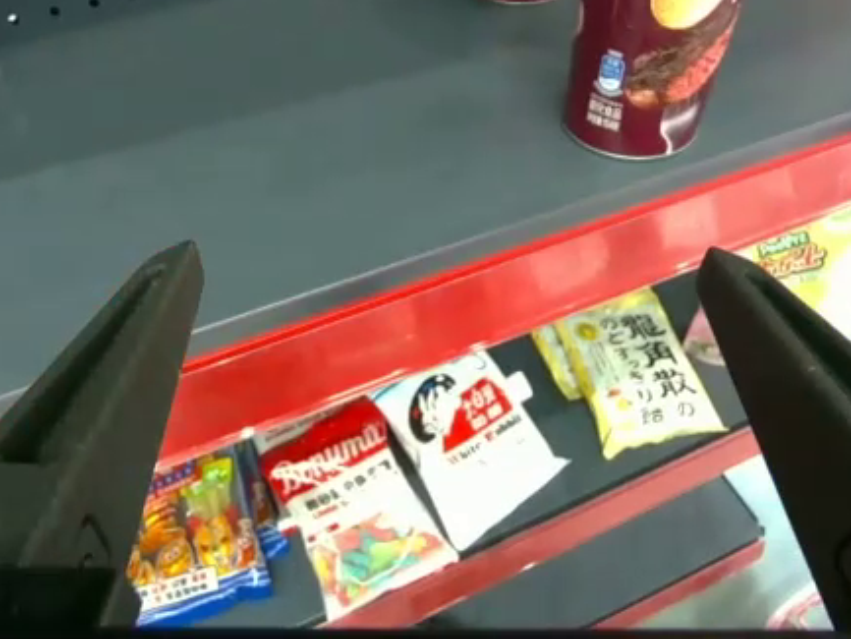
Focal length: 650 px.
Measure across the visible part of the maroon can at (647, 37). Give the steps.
True size ≈ 6.1 cm
Edge pixels: (578, 27), (726, 49)
Size in the image = √((726 − 578)² + (49 − 27)²) = 150 px
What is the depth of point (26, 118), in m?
0.357
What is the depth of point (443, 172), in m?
0.304
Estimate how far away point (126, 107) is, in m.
0.359
